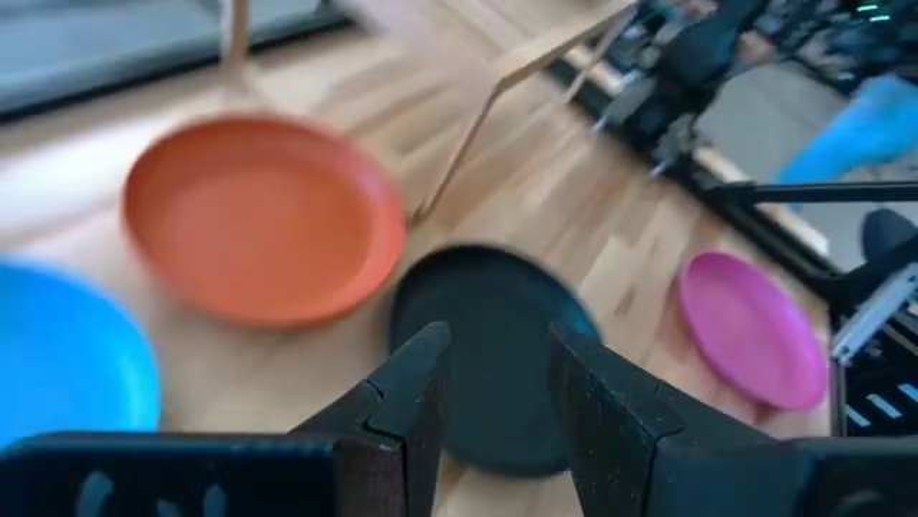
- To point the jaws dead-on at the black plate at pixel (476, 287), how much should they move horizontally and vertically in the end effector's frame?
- 0.002 m right, then 0.107 m down
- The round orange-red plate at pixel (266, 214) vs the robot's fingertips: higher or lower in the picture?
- higher
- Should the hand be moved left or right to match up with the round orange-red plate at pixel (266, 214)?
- left
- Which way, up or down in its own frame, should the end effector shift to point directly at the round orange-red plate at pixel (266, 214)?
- down
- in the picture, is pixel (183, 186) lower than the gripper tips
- no
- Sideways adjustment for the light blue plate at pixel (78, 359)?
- 0.230 m left
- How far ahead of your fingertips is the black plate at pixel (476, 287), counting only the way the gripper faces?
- 0.284 m
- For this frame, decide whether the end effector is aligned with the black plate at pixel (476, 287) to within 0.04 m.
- no
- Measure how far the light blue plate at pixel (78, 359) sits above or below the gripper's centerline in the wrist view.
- 0.087 m down
